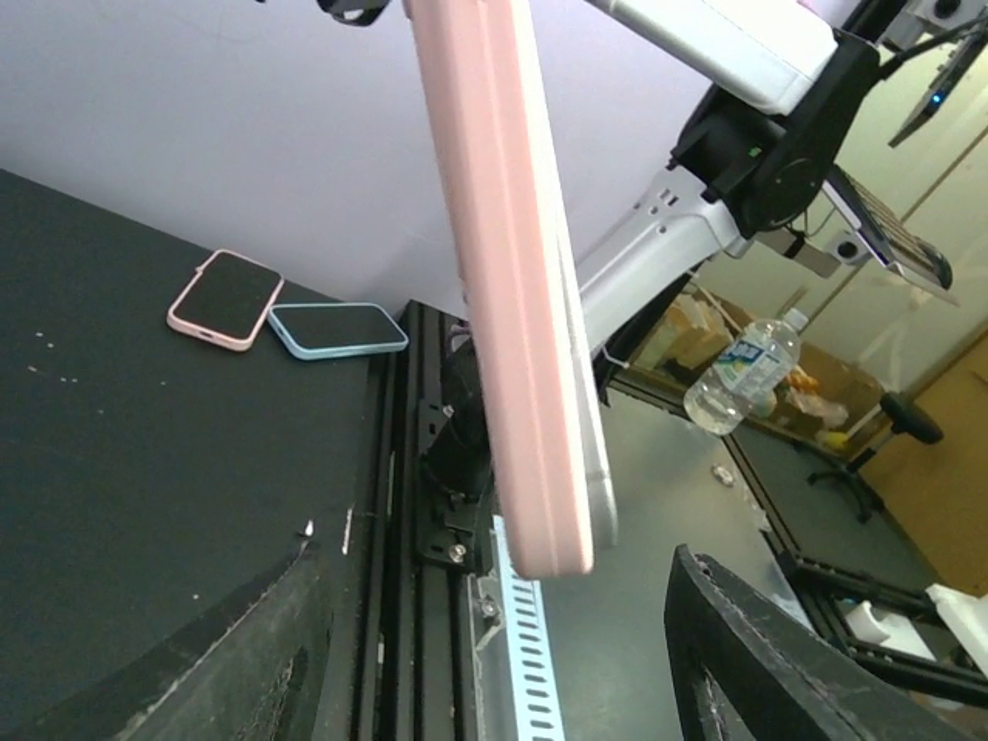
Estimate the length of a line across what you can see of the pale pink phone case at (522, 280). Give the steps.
Physical span ≈ 1.3 cm
Edges: (464, 292), (561, 273)
Span in pixels = √((561 − 464)² + (292 − 273)²) = 99 px
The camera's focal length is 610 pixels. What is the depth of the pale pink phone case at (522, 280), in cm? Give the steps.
Depth = focal length × physical span ÷ span in pixels = 610 × 1.3 ÷ 99 = 8.0 cm
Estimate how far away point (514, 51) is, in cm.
7.4
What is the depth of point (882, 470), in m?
3.164
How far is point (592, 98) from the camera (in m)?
0.677
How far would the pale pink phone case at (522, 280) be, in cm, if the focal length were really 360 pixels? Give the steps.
Depth = focal length × physical span ÷ span in pixels = 360 × 1.3 ÷ 99 = 4.7 cm
